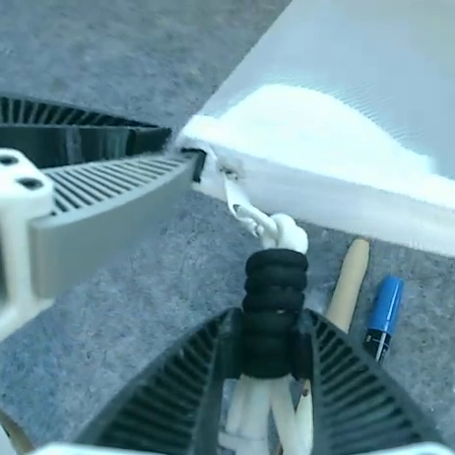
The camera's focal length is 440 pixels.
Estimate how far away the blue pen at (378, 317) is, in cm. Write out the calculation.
Real size: about 1.1 cm
Endpoints: (369, 315), (395, 321)
Apparent size = sqrt((395 - 369)^2 + (321 - 315)^2) = 27 px
Distance from the camera = focal length * real size / apparent size = 440 * 1.1 / 27 = 17.9 cm
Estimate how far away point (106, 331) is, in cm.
21.8
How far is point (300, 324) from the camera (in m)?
0.12
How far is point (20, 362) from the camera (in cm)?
22.0
